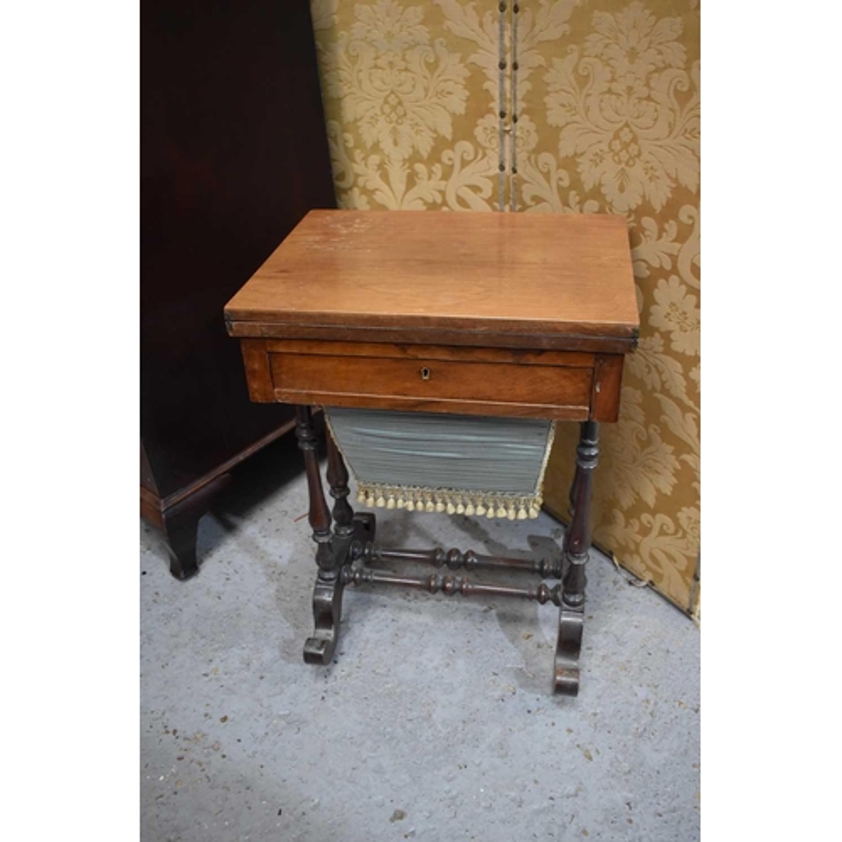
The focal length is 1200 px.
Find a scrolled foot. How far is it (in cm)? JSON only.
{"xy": [568, 650], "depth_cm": 203.8}
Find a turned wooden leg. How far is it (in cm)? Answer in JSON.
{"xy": [575, 563], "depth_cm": 198.3}
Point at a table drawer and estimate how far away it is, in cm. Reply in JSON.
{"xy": [435, 383], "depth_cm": 173.2}
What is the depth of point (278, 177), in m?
2.235
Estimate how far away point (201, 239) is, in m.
2.089
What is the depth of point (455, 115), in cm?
211.0
